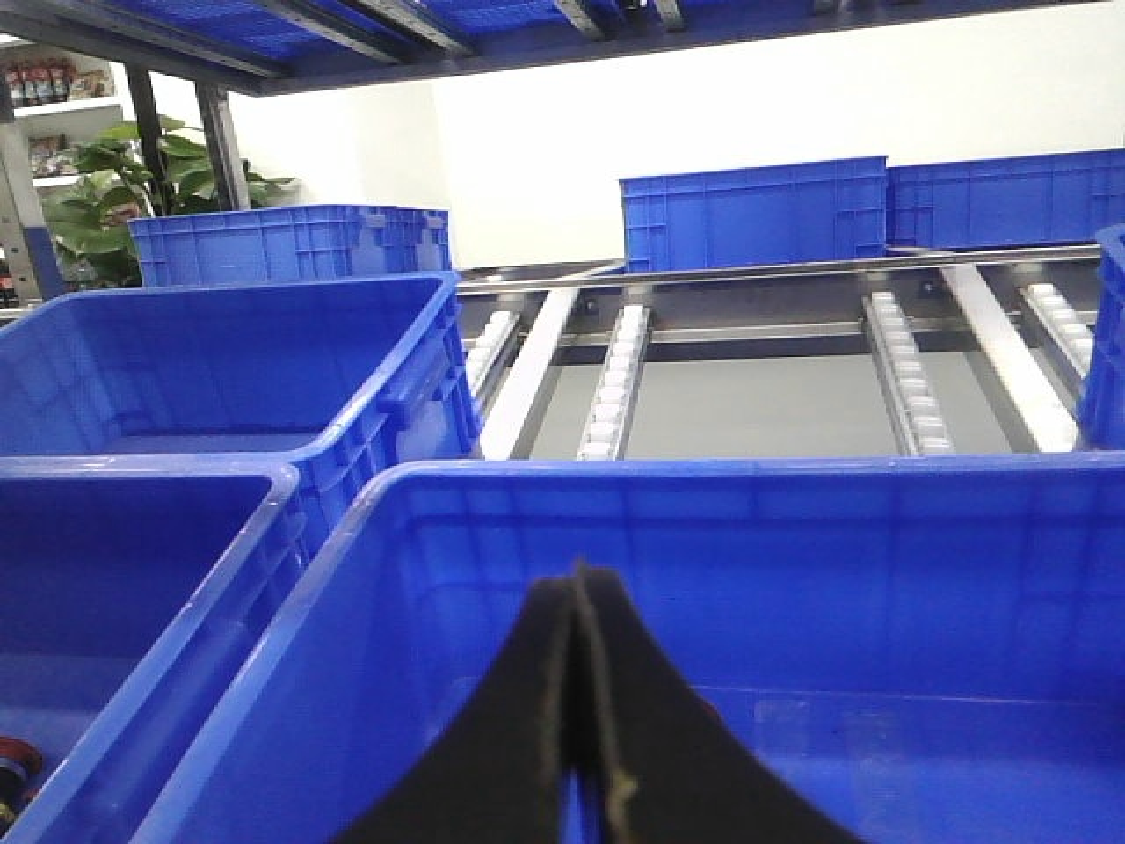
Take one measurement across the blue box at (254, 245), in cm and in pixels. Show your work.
Actual size ≈ 60.3 cm
Opposite edges: (137, 252), (446, 234)
Size in pixels = √((446 - 137)² + (252 - 234)²) = 310 px
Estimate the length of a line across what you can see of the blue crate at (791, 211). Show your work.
Actual size ≈ 39.6 cm
Opposite edges: (625, 224), (883, 206)
Size in pixels = √((883 - 625)² + (224 - 206)²) = 259 px
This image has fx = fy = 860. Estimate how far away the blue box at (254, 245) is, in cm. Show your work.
Depth = focal length × actual size / size in pixels = 860 × 60.3 / 310 = 167.3 cm
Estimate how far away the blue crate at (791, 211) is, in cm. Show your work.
Depth = focal length × actual size / size in pixels = 860 × 39.6 / 259 = 131.5 cm
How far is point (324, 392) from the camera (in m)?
0.863
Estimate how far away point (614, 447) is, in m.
0.773
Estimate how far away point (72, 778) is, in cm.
33.8
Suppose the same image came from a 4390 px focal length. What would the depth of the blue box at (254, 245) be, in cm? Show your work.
Depth = focal length × actual size / size in pixels = 4390 × 60.3 / 310 = 853.9 cm
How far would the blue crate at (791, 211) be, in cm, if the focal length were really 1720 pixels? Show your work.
Depth = focal length × actual size / size in pixels = 1720 × 39.6 / 259 = 263.0 cm
